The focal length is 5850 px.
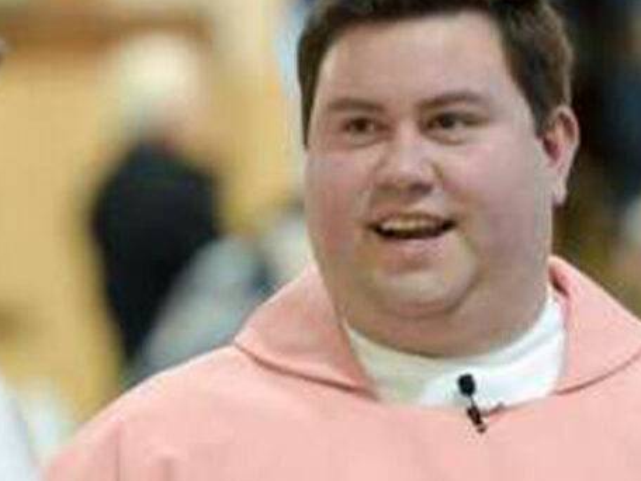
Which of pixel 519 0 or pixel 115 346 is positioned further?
pixel 115 346

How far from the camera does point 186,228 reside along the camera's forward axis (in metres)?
17.0

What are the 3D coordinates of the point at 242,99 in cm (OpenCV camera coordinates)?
(-26, -48, 1976)

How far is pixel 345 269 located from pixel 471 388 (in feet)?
0.57

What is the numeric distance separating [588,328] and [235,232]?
12.5 m

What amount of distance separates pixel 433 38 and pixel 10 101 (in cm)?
1410

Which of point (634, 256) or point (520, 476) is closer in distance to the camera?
point (520, 476)

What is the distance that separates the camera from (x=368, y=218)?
5.78m

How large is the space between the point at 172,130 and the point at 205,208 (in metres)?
0.38

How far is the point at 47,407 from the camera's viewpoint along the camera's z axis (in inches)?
552

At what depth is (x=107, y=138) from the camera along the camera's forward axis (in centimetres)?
1989

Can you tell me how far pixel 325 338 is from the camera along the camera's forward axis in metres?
5.93

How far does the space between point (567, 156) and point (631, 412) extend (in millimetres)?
350

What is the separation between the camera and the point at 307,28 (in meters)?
5.99

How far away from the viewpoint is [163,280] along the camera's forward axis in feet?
56.3

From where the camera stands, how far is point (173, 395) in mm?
5812

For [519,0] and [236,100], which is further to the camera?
[236,100]

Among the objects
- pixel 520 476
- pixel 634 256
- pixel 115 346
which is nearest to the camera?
pixel 520 476

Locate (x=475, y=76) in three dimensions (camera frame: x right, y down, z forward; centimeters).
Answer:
(16, -16, 585)

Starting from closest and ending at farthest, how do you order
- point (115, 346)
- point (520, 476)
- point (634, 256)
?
point (520, 476) → point (634, 256) → point (115, 346)

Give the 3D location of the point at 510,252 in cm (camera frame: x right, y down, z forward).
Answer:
(19, 1, 585)

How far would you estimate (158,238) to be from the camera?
1714cm

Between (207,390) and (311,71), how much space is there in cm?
37
